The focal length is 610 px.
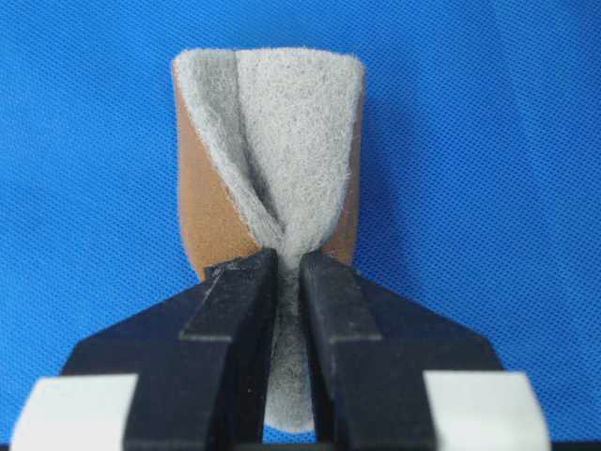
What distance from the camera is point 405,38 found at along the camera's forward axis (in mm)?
207

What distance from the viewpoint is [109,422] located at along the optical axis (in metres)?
0.068

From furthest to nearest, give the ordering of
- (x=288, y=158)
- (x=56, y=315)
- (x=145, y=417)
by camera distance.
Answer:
(x=56, y=315), (x=288, y=158), (x=145, y=417)

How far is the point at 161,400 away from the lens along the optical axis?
0.072 metres

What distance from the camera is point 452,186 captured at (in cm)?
20.2

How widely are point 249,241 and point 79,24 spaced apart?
10.3 cm

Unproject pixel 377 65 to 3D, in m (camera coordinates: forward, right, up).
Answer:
(0.206, 0.027, 0.059)

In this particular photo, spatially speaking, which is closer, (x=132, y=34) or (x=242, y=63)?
(x=242, y=63)

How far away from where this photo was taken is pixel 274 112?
6.38 inches

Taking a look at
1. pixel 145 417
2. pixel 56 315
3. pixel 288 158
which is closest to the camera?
pixel 145 417

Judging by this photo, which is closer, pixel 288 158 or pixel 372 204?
pixel 288 158

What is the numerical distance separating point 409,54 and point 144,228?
10.6cm

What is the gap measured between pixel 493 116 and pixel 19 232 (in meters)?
0.160

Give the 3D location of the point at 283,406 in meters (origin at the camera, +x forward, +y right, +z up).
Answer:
(0.164, -0.004, -0.044)

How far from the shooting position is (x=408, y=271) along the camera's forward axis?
199 mm

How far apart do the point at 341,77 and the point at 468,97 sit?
6.6 cm

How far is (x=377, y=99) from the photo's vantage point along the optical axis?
20.5cm

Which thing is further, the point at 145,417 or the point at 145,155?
the point at 145,155

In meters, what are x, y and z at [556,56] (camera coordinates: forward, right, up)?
(0.208, 0.089, 0.063)

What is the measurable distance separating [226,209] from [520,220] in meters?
0.100

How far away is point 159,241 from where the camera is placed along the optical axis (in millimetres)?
197

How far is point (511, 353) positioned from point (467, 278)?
1.08 inches

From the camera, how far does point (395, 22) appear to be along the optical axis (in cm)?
20.8
